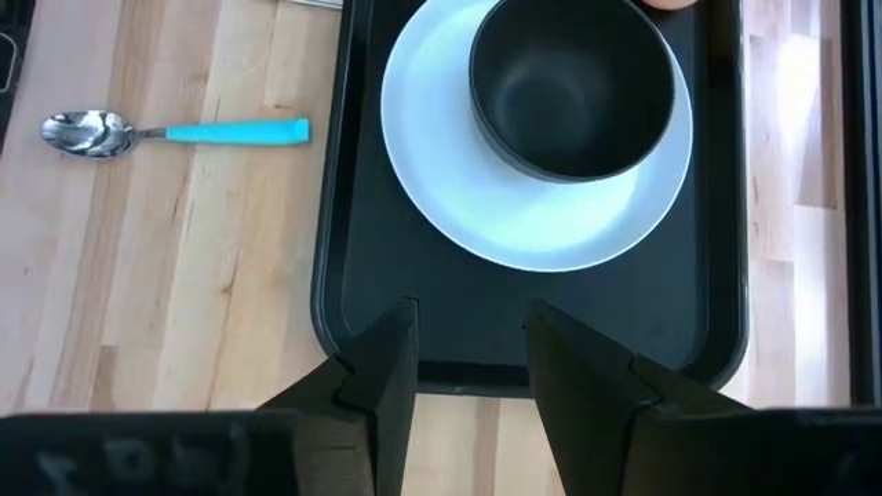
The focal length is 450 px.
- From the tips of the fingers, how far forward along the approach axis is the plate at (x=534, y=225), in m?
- Around 0.259 meters.
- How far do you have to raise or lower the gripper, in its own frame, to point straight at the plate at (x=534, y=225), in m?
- 0.059 meters down.
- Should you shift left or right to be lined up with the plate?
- Right.
